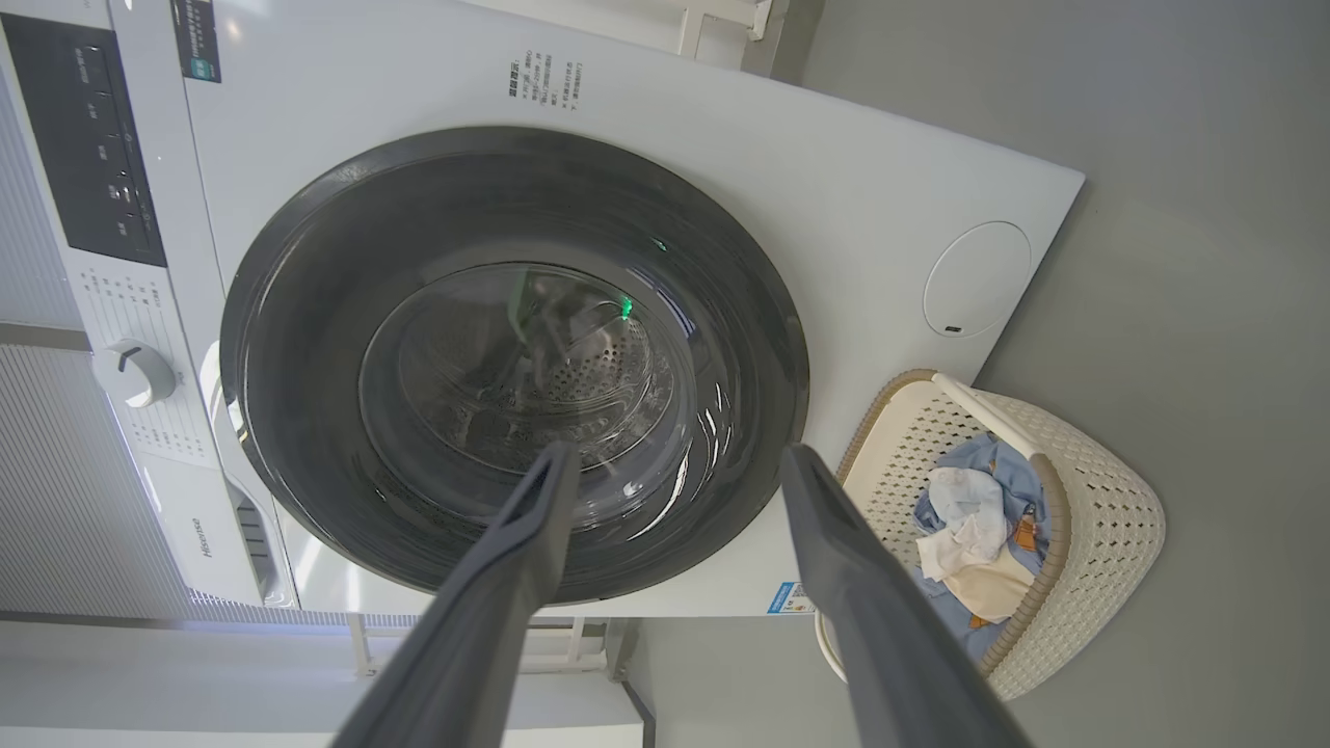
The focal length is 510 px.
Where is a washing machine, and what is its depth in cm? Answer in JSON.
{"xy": [851, 176], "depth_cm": 37.5}
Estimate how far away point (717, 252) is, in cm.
34.9
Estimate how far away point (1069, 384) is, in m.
0.431
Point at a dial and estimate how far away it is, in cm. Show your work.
Position in the image: (133, 371)
Edge pixels: (120, 340), (147, 405)
Apparent size = sqrt((147 - 120)**2 + (405 - 340)**2) = 70 px
True size ~ 5.2 cm
Depth = focal length * true size / apparent size = 510 * 5.2 / 70 = 37.9 cm
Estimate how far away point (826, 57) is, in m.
0.899
